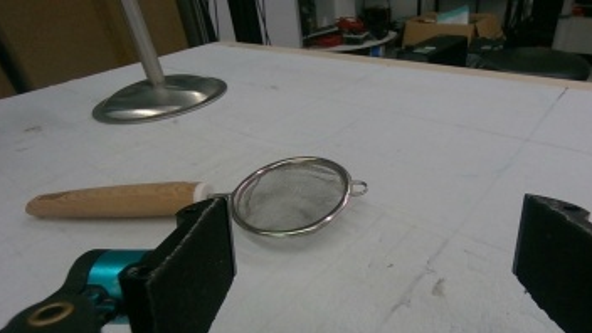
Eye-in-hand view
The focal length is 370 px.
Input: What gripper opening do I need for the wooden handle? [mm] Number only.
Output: 19
